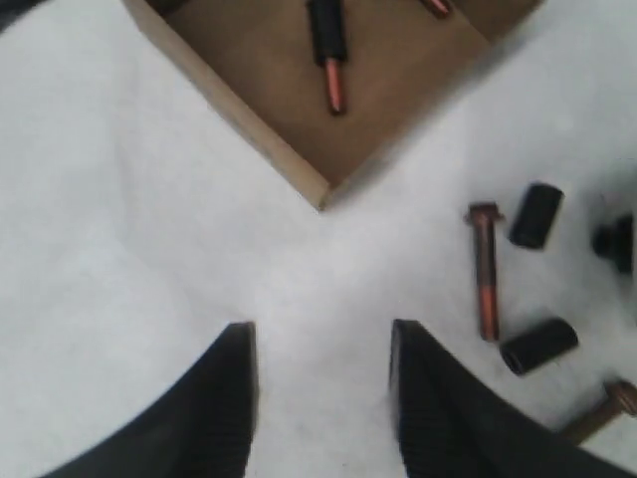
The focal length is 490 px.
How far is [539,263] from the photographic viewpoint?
261 millimetres

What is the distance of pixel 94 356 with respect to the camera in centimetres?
23.7

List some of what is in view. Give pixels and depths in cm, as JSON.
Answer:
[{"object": "sleeved bolt", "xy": [326, 41], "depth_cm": 25.1}]

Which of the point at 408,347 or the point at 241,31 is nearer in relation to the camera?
the point at 408,347

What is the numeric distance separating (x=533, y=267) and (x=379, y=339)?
3.56 inches

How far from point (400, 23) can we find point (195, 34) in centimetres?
11.1

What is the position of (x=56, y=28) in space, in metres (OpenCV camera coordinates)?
(-0.137, -0.099, 0.259)

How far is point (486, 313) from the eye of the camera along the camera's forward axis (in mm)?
241

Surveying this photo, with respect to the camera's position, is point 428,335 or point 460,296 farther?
point 460,296

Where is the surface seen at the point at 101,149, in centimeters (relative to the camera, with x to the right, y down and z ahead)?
(-11.1, -3.5, 25.2)

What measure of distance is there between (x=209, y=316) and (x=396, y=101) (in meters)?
0.15

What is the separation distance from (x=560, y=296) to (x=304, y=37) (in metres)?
0.19

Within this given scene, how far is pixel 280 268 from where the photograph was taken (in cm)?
25.0

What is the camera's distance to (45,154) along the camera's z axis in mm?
249

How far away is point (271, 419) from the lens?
0.785 feet

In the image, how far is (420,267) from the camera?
256 millimetres

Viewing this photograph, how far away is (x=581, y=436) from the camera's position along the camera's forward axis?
0.24 m

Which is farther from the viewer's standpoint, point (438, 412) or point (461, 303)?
point (461, 303)
